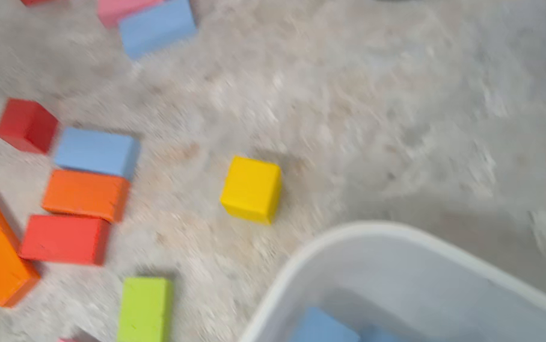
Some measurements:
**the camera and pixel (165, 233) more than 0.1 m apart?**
yes

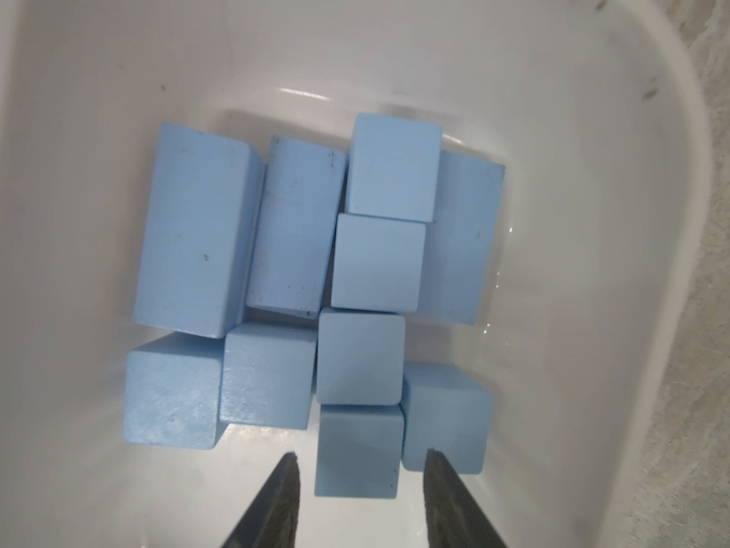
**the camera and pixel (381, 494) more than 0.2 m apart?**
no

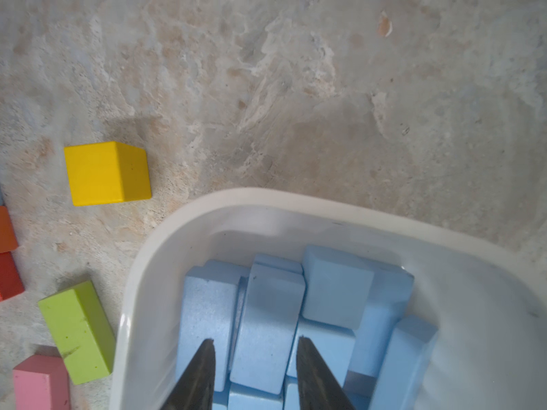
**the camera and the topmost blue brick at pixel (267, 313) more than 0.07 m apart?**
yes

